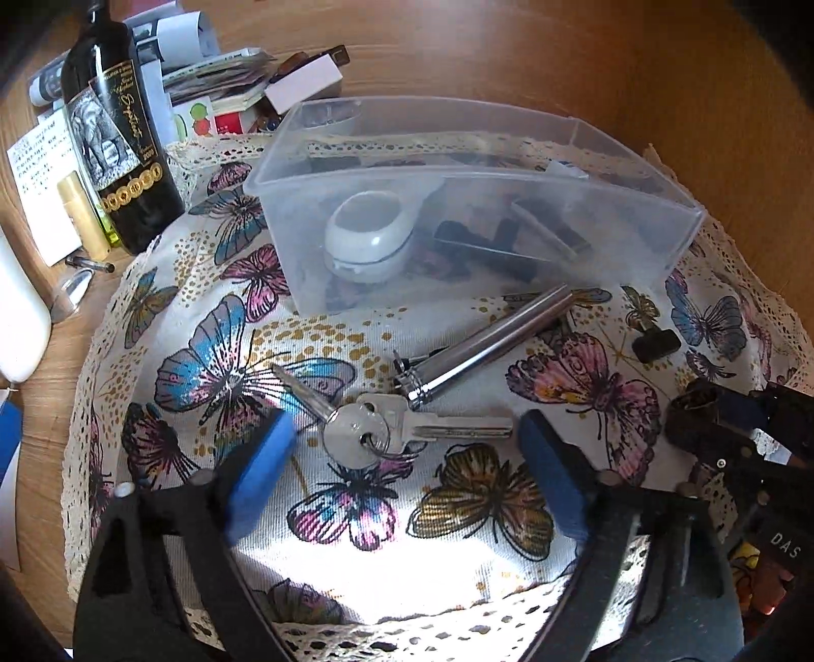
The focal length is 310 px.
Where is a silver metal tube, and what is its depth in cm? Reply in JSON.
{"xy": [422, 382], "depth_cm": 11.8}
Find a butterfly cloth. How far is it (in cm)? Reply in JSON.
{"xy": [442, 527], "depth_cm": 9.2}
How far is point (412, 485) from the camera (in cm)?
10.2
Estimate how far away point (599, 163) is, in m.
0.21
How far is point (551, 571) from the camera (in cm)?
7.9
